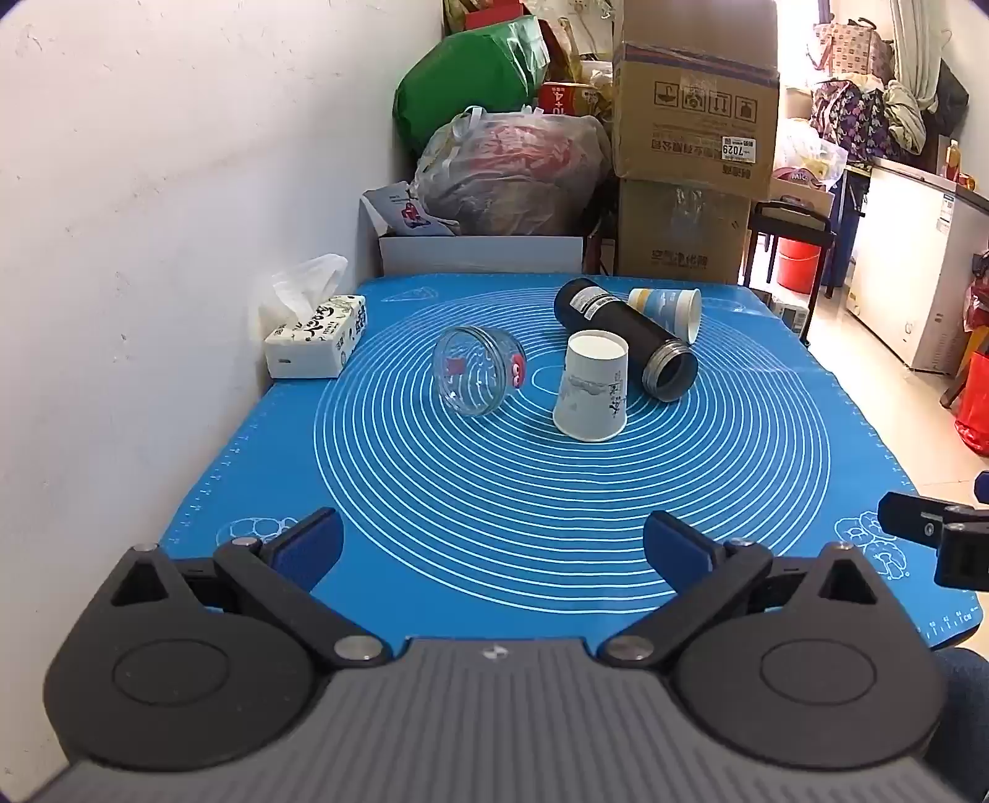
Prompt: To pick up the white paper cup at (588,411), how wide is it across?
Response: 5.7 centimetres.

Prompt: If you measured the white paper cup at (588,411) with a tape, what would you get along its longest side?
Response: 9.6 centimetres.

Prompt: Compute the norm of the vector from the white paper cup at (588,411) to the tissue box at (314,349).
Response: 29.7 centimetres.

